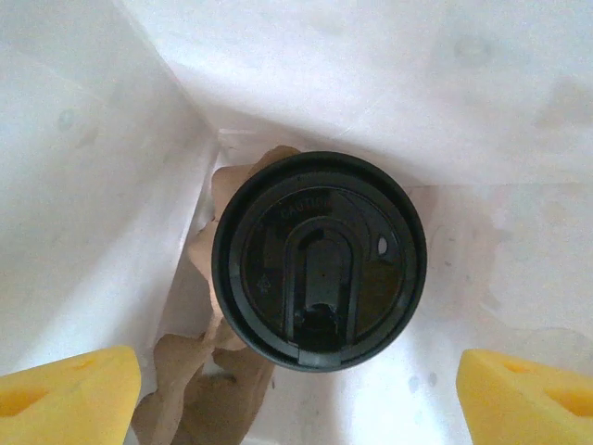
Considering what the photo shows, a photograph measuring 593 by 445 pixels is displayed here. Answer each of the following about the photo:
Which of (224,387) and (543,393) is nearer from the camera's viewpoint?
(543,393)

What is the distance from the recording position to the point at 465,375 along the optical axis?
3.54 inches

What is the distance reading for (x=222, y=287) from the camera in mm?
135

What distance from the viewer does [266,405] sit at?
27.8 cm

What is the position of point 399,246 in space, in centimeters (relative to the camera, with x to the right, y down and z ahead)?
(3.8, 0.8, 13.4)

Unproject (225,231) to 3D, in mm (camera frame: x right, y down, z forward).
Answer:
(-26, 2, 134)

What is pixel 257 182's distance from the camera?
0.429 feet

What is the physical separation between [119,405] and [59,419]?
0.071 ft

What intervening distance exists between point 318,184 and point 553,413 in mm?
91

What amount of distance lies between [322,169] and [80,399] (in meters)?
0.096

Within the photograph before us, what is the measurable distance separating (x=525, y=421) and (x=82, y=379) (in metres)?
0.086

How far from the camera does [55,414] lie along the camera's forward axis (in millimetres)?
64

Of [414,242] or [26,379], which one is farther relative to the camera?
[414,242]

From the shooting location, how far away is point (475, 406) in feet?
0.279

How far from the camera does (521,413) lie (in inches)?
2.70

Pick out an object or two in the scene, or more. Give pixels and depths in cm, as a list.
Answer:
- bag (224,399): 26.2 cm

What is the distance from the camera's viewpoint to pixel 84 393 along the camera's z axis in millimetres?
72
